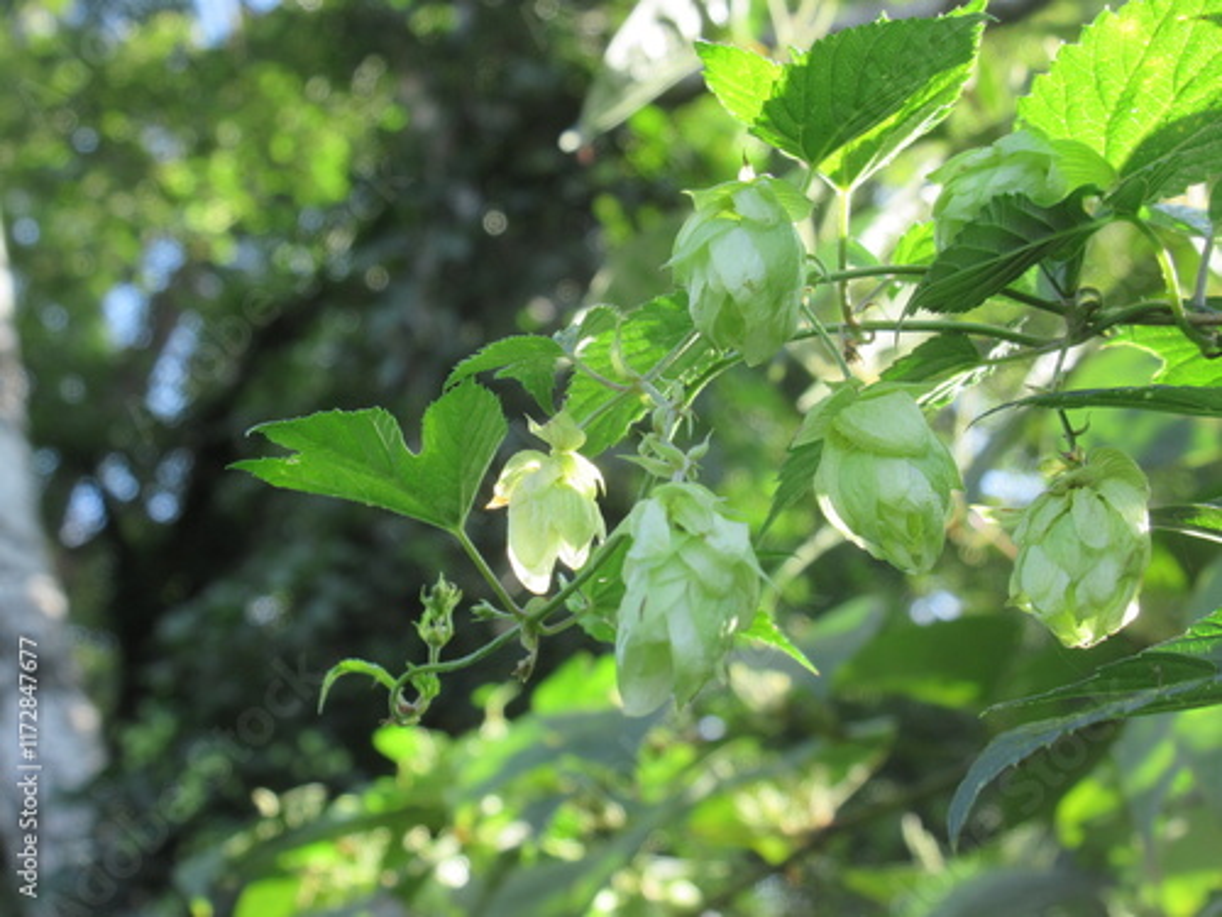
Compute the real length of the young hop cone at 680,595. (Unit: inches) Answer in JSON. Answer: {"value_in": 1.3}
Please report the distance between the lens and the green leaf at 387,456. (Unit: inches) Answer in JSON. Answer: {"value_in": 13.8}
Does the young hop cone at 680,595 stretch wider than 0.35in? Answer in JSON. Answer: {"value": true}
